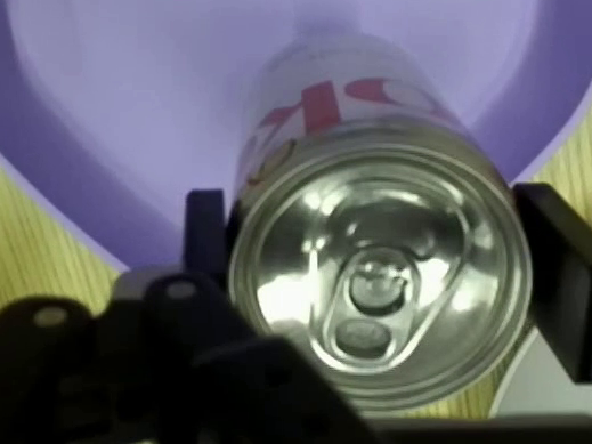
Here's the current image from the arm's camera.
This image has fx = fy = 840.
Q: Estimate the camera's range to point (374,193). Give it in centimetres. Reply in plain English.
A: Looking through the camera, point (374,193) is about 15.2cm away.
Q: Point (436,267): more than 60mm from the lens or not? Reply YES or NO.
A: YES
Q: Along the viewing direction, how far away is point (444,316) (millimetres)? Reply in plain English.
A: From where the picture was taken, point (444,316) is about 157mm away.
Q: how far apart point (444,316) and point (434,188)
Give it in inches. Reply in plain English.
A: Between point (444,316) and point (434,188), the distance is 0.9in.
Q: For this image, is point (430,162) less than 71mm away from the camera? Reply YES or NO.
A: NO
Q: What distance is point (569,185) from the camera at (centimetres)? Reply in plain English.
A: The camera sees point (569,185) at a depth of 30.4cm.
